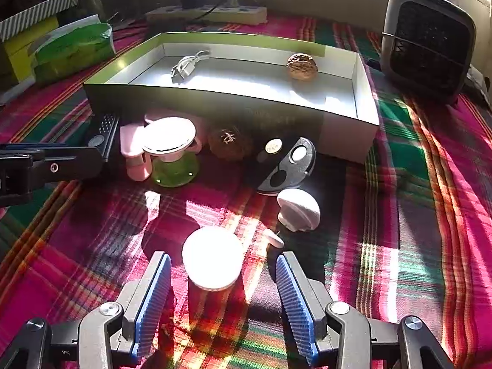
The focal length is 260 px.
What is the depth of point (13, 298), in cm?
11.4
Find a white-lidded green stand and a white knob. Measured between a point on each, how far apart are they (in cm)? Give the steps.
White-lidded green stand: at (170, 152), depth: about 14.0 cm
White knob: at (298, 209), depth: about 12.3 cm
Difference in the image plane: about 7.2 cm
Depth difference = 14.0 - 12.3 = 1.7 cm
Distance = sqrt(difference in the image plane^2 + depth difference^2) = sqrt(7.2^2 + 1.7^2) = 7.4 cm
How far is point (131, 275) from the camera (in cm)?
12.6
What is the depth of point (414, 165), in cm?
16.5
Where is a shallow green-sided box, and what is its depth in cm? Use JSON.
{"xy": [206, 100], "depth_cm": 17.3}
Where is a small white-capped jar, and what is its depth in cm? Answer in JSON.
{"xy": [212, 259], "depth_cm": 11.6}
